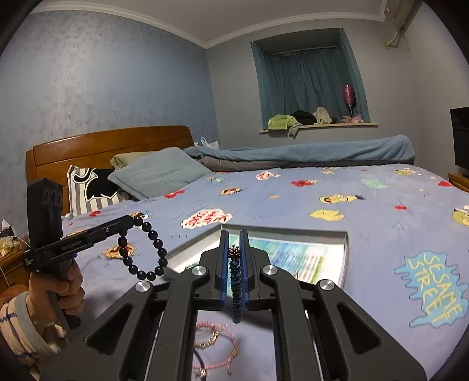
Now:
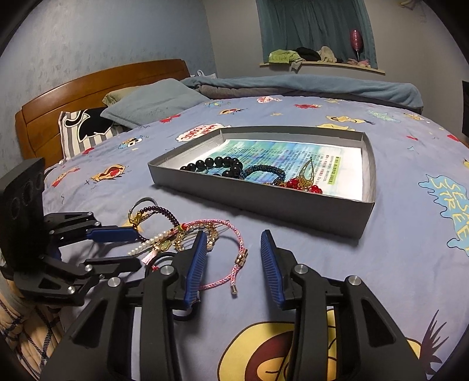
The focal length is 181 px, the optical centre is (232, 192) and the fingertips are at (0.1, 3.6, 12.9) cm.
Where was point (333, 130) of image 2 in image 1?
[321, 227]
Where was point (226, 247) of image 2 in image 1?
[224, 344]
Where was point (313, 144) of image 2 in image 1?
[301, 243]
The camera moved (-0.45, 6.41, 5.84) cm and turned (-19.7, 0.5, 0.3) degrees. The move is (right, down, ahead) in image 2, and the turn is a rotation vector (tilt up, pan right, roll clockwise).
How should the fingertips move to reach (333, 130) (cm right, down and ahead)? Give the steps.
In image 1: (321, 227)
Lens distortion: too large to triangulate
Depth by eye ≈ 24.2 cm
Right of the camera ≈ 16.0 cm
Down from the camera ≈ -9.9 cm
Offset = (right, down, depth) − fingertips = (16.0, -9.9, 24.2) − (0.1, 3.6, 12.9) = (15.9, -13.5, 11.3) cm
Is that point where the fingertips would close? no
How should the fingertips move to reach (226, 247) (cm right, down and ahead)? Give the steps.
In image 1: (224, 344)
Lens distortion: too large to triangulate
Depth by eye ≈ 13.8 cm
Right of the camera ≈ -0.4 cm
Down from the camera ≈ 4.4 cm
Offset = (right, down, depth) − fingertips = (-0.4, 4.4, 13.8) − (0.1, 3.6, 12.9) = (-0.5, 0.8, 0.9) cm
Is that point where the fingertips would close? maybe
